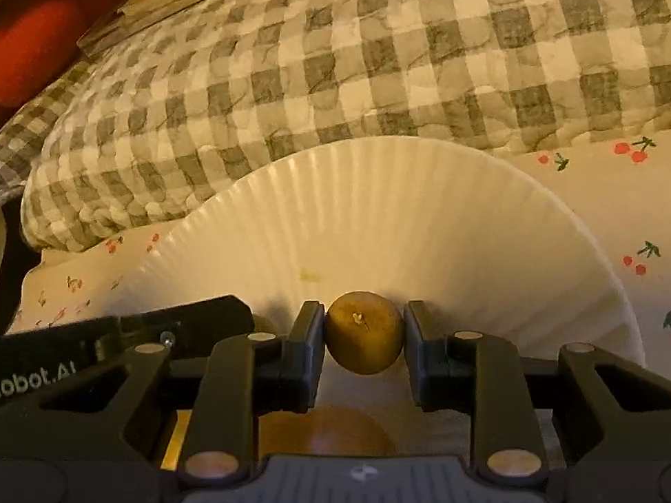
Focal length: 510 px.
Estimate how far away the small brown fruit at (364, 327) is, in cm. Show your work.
Physical span ≈ 2.2 cm
Edge pixels: (364, 291), (364, 375)
Span in pixels = 375 - 291 = 84 px
Distance = focal length × physical span / span in pixels = 510 × 2.2 / 84 = 13.4 cm
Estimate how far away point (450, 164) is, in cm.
17.3
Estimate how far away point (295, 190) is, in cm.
20.7
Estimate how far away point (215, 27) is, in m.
0.296
